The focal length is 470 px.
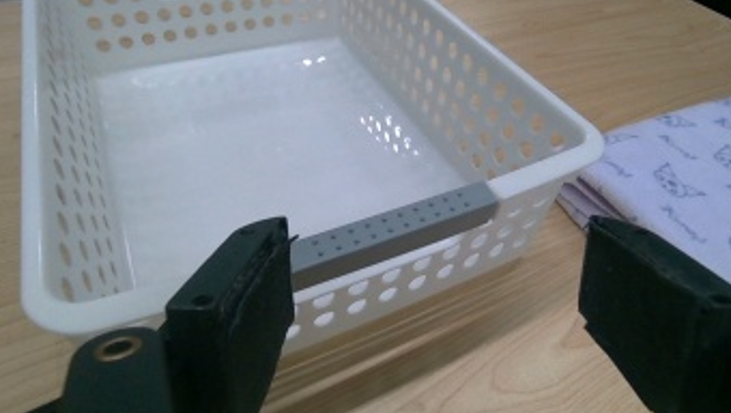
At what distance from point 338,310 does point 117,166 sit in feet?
0.582

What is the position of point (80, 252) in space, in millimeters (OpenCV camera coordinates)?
(-102, 17, 172)

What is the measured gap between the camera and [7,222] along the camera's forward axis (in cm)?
25.2

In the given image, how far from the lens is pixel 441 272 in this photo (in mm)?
214

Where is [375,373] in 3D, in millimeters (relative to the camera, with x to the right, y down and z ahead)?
(4, 73, 201)

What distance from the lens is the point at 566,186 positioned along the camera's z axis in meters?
0.270

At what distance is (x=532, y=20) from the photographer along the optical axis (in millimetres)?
461

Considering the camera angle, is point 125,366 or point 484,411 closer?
point 125,366

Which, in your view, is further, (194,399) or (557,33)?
(557,33)

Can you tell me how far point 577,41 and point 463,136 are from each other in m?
0.243

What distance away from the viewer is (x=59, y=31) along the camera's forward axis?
0.931ft

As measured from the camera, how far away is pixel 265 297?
0.085 m

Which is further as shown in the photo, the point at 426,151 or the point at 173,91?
the point at 173,91

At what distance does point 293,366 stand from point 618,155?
0.216 meters

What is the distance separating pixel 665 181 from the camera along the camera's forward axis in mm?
255

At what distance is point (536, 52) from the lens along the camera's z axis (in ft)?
1.360

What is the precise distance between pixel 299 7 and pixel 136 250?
23.7 centimetres

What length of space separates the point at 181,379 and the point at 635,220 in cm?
23.5

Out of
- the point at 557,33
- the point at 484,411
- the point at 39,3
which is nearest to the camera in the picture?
the point at 484,411

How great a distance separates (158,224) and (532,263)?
0.202m

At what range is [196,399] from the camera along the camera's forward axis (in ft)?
0.229

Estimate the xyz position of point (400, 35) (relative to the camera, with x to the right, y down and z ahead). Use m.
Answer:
(0.024, -0.114, 0.314)

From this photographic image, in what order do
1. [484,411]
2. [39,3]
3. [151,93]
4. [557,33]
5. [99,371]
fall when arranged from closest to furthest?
1. [99,371]
2. [484,411]
3. [39,3]
4. [151,93]
5. [557,33]
